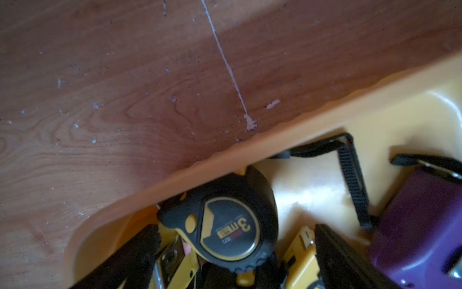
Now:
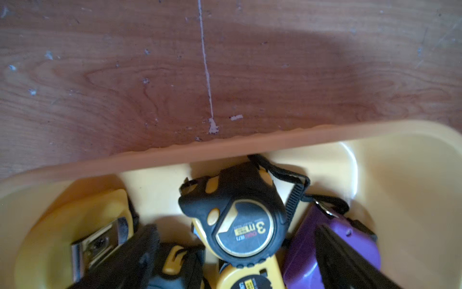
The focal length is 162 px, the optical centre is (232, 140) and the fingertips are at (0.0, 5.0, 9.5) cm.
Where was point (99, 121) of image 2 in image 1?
[146, 149]
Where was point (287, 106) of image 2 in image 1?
[332, 69]
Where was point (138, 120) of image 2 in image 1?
[177, 138]
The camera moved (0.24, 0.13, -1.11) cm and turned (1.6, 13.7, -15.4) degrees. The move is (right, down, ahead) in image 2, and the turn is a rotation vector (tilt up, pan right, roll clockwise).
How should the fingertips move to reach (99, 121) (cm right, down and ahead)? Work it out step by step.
Same point in image 1: (146, 149)
Lens distortion: small
Corrected for the turn = (146, 149) rotated by (-1.6, -13.7, 15.4) degrees = (89, 122)
Disparity in x = 89 - 99 = -10 px
Pixels from centre = 89 - 232 = -143 px
Depth = (focal length * move right - pixels from centre * move ahead) / disparity = (162 * 0.24 - (-143) * (-1.11)) / (-10) = (38.88 - 158.73) / (-10) = -119.85 / (-10) = 12.0 cm
Right of the camera = (x - centre x) * depth / focal length = (99 - 232) * 12.0 / 162 = -9.9 cm
Down from the camera = (y - centre y) * depth / focal length = (121 - 140) * 12.0 / 162 = -1.4 cm
Offset = (right, down, depth) - fingertips = (-9.9, -1.4, 12.0) - (0.0, 5.0, 9.5) = (-9.9, -6.4, 2.5) cm
Between the fingers? no
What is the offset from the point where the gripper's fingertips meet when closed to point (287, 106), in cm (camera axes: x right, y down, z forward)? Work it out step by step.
Same point in image 1: (332, 69)
Lens distortion: small, but non-square pixels can throw off triangulation
Depth ≈ 12.8 cm
Right of the camera = (x - centre x) * depth / focal length = (287 - 232) * 12.8 / 162 = 4.3 cm
Down from the camera = (y - centre y) * depth / focal length = (106 - 140) * 12.8 / 162 = -2.7 cm
Offset = (right, down, depth) - fingertips = (4.3, -2.7, 12.8) - (0.0, 5.0, 9.5) = (4.3, -7.7, 3.3) cm
Between the fingers? no
